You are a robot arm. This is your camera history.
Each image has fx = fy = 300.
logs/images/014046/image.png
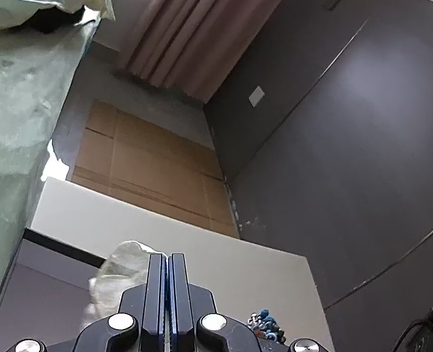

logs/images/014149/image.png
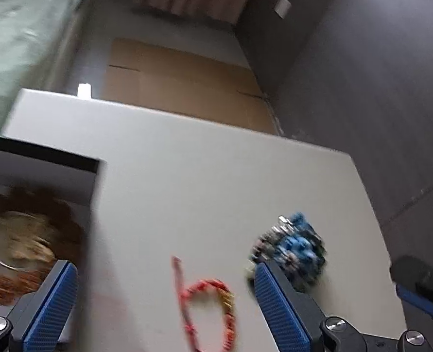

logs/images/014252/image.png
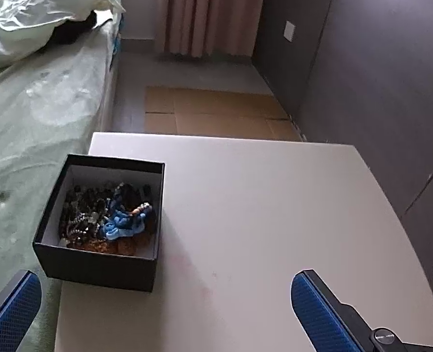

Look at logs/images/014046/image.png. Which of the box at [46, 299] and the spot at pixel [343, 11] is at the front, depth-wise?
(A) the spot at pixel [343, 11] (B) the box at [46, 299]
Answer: B
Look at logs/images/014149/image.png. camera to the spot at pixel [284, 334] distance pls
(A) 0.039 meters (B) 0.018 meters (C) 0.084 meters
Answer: C
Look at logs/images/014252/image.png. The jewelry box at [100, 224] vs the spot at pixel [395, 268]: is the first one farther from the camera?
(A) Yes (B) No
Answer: B
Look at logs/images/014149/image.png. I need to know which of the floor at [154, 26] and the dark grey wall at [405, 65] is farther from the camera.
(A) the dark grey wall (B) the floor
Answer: B
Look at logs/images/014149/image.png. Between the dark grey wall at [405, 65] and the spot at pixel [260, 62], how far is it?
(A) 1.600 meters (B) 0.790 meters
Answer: B
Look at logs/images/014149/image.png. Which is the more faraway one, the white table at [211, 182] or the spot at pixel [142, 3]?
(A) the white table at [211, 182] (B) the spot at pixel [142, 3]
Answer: B
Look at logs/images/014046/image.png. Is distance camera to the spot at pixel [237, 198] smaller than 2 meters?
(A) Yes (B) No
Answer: A
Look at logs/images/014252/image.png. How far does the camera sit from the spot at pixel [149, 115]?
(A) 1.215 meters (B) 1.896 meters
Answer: A
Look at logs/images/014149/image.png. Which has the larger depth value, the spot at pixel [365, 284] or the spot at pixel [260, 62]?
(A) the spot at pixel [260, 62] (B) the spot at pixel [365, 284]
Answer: A
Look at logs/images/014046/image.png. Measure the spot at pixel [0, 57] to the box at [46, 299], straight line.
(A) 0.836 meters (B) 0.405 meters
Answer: B
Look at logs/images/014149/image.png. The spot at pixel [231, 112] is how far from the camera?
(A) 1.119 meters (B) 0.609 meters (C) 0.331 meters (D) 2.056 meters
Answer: A
